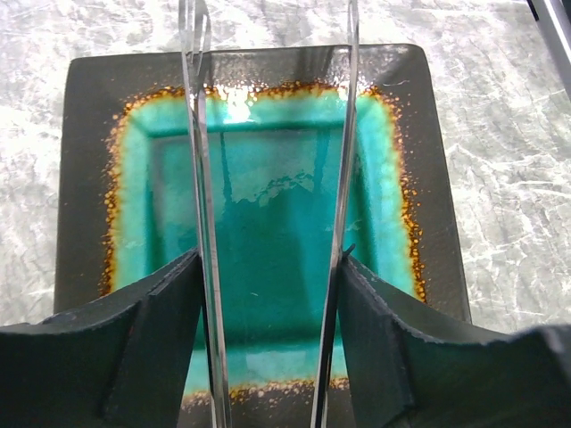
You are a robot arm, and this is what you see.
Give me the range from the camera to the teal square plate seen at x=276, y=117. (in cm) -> approximately 20.6 cm
